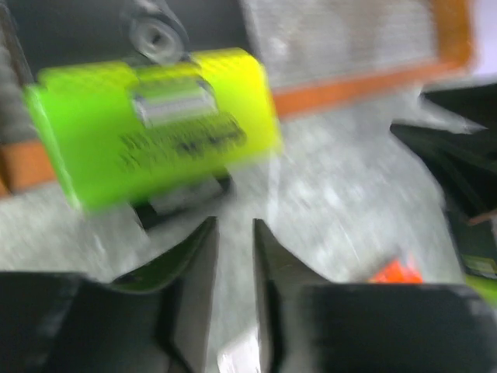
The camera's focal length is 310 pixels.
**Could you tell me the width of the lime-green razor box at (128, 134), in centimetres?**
~4.9 cm

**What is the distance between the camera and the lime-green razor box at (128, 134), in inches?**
~4.5 in

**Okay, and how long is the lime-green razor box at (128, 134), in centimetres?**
~9.8 cm

